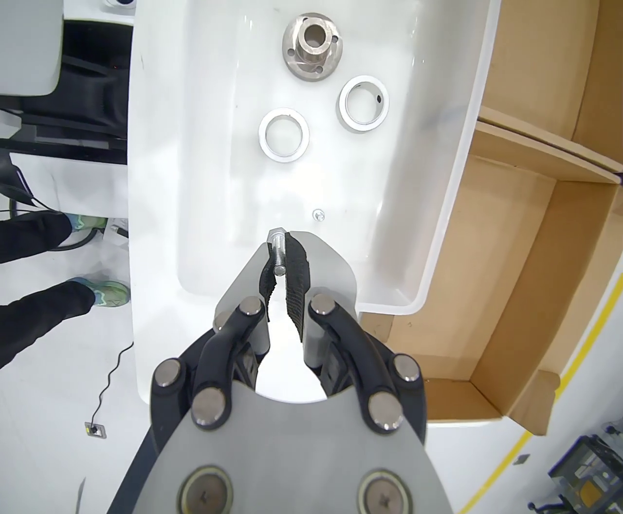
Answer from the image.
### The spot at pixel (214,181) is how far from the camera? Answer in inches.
9.7 inches.

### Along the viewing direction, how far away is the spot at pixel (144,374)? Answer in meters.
0.315 meters.

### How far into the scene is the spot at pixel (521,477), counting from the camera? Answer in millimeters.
1598 millimeters.

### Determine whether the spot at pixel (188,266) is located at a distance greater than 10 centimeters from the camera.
Yep.

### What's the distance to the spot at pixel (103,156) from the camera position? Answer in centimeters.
54.7 centimeters.

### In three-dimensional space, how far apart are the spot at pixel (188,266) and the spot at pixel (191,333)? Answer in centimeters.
10.2 centimeters.

